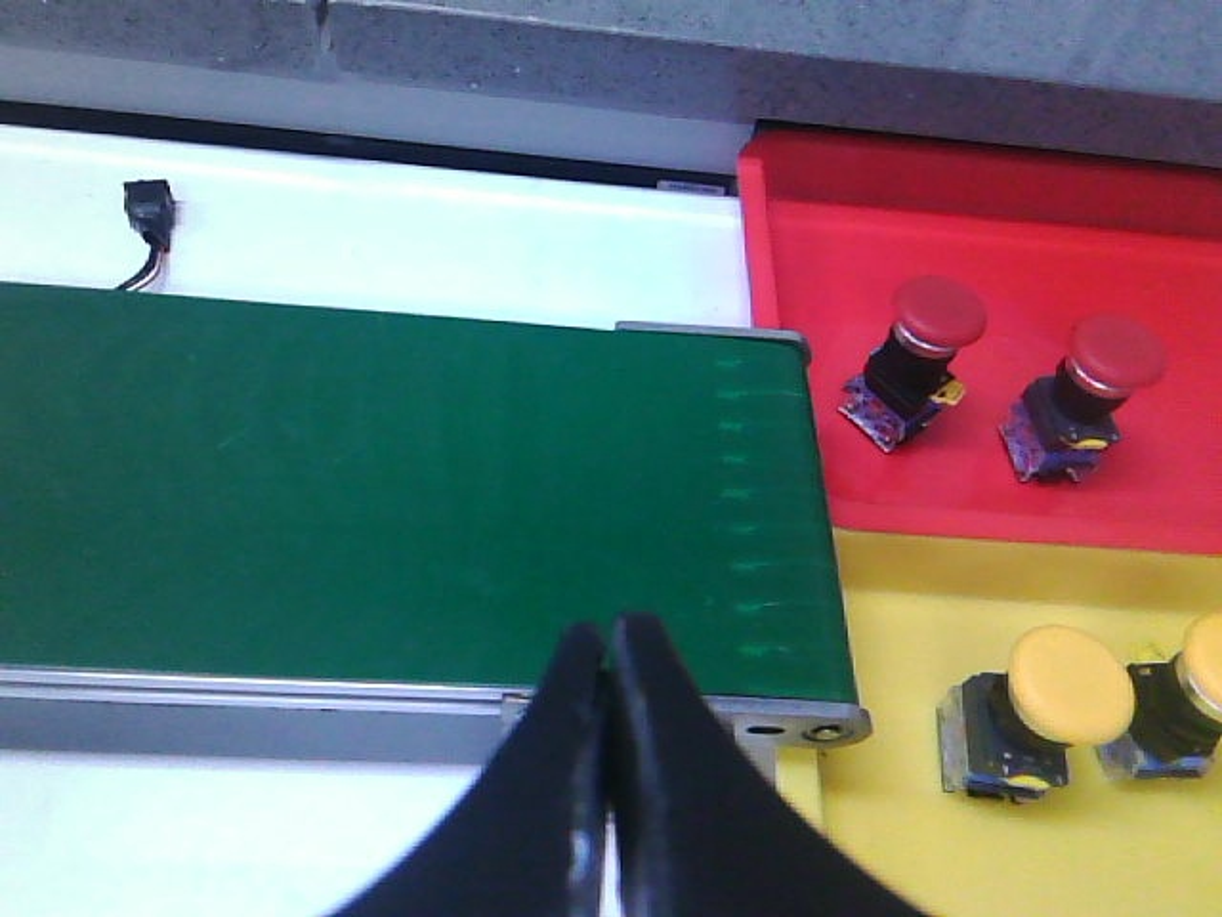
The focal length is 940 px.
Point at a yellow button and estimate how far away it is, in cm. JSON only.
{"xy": [1072, 688], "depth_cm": 28.7}
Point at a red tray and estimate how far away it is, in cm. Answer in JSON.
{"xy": [1058, 237], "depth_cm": 53.1}
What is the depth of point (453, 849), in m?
0.068
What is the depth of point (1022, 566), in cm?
37.9
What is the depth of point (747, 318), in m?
0.473
